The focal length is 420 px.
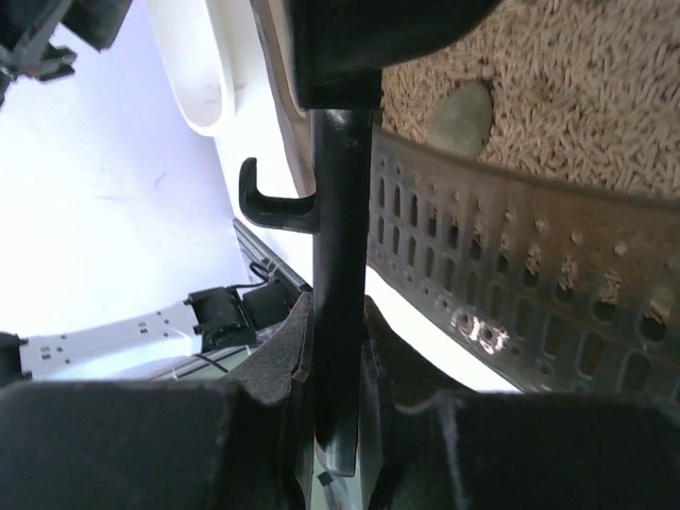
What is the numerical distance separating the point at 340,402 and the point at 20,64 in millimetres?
232

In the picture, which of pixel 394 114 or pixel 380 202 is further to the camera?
pixel 394 114

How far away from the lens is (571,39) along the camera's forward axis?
0.451 ft

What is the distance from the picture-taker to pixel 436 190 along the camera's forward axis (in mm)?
141

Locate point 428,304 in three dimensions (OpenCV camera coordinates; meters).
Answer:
(0.032, 0.019, 0.156)

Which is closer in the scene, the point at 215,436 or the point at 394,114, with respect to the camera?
the point at 215,436

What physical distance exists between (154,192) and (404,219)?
0.760 m

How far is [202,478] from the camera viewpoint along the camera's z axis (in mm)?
30

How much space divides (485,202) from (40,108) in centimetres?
80.6

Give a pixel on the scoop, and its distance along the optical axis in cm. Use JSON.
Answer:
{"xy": [510, 287], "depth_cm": 11.9}

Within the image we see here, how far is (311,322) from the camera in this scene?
0.392 feet

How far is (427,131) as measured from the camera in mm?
193

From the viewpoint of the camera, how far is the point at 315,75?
0.074m

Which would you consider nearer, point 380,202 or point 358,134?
point 358,134

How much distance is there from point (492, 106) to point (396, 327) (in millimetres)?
225

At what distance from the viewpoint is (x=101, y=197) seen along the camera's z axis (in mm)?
760

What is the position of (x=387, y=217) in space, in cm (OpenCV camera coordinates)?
(1.8, -1.5, 16.8)

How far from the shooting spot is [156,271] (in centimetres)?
85.4
